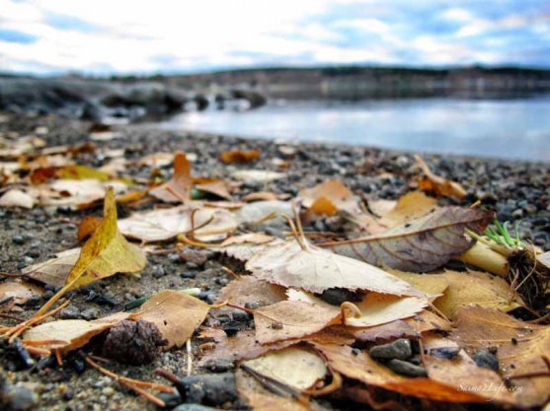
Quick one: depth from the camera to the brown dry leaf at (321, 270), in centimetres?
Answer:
Close to 21.3 cm.
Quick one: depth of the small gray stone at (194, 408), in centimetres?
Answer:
Close to 16.4 cm.
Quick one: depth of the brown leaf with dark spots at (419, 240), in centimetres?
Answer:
Close to 23.9 cm.
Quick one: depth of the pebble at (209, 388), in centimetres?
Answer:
Close to 17.2 cm.
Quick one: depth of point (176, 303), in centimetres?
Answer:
Close to 20.2 cm.
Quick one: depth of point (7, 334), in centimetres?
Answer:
Close to 18.4 cm.
